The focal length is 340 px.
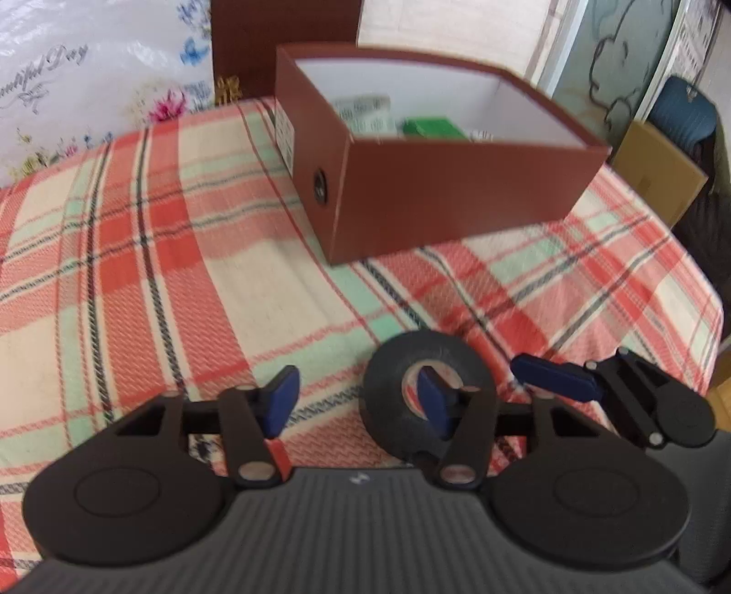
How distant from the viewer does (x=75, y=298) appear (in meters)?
0.18

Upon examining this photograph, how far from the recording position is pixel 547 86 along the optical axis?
24.14 inches

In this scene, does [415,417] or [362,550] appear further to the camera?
[415,417]

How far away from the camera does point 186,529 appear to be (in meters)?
0.04

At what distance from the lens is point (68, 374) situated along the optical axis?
0.495 ft

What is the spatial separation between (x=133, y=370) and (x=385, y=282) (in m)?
0.17

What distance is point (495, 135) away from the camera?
15.15 inches

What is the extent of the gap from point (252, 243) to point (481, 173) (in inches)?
6.54

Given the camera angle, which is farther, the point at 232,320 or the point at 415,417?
the point at 232,320

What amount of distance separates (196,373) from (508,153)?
0.771 feet

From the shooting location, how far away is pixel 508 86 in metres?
0.33

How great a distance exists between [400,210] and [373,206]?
2.2cm

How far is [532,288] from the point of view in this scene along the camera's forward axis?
25.4 cm

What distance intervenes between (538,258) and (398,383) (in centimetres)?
19.6

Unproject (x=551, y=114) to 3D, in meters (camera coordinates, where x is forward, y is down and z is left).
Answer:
(0.297, -0.202, -0.217)

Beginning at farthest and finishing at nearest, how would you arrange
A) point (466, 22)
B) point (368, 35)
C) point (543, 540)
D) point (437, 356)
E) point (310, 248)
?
point (466, 22), point (368, 35), point (310, 248), point (437, 356), point (543, 540)

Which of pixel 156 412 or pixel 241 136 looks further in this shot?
pixel 241 136

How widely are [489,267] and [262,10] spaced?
0.40m

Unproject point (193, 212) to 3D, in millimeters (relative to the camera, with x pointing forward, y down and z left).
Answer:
(246, -66, 131)

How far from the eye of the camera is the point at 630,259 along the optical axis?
0.31 m

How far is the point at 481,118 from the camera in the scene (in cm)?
38.6

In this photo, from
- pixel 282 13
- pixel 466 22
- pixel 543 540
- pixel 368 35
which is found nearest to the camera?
pixel 543 540

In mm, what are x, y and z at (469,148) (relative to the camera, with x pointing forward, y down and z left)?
(179, -86, -66)
